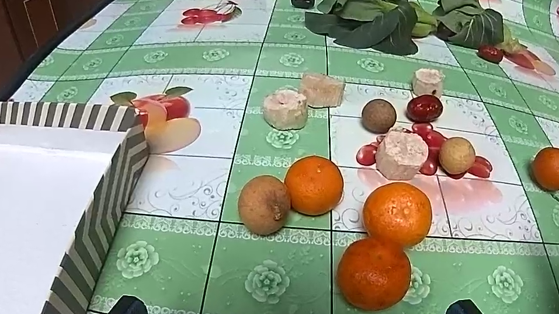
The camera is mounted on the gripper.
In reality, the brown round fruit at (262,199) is 0.025 m wide.
